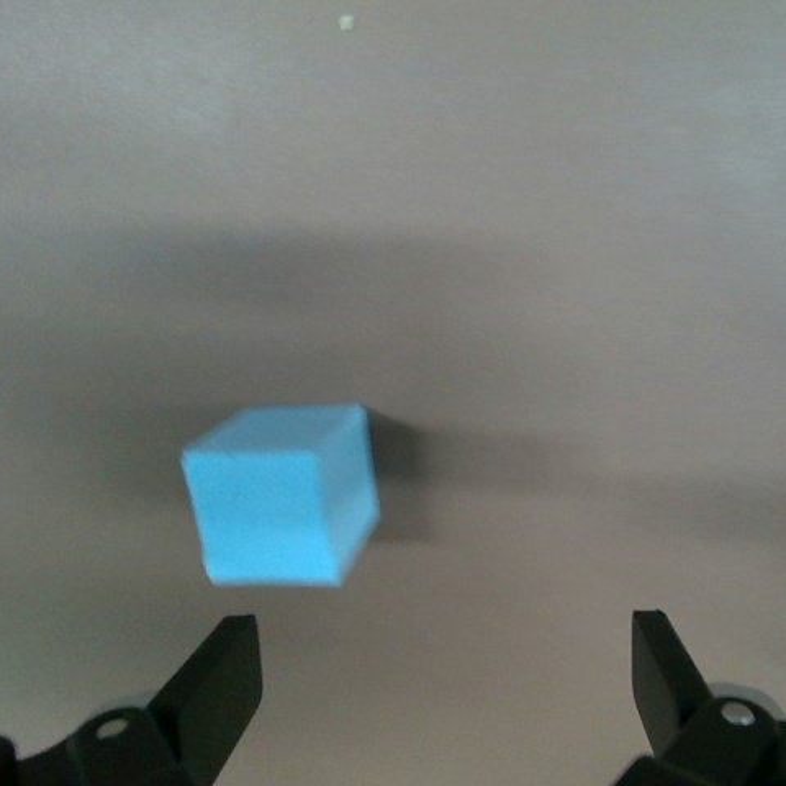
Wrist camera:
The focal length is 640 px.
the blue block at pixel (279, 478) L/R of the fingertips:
left
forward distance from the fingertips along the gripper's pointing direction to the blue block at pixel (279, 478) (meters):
0.076
